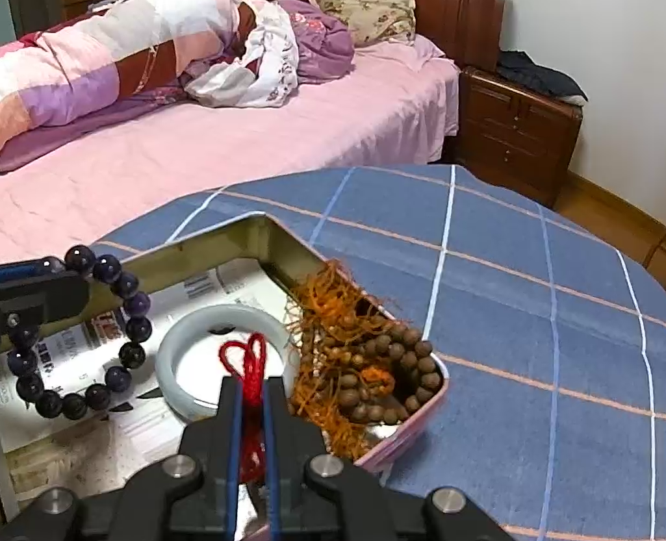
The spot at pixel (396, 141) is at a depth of 1.019 metres.
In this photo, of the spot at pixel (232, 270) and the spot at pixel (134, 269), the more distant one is the spot at pixel (232, 270).
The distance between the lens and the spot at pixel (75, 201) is 0.550 metres.
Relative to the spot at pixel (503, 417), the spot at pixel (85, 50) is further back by 0.465 metres.
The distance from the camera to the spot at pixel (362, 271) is 0.265 metres.
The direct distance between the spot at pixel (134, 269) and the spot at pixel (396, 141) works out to 0.940 metres.
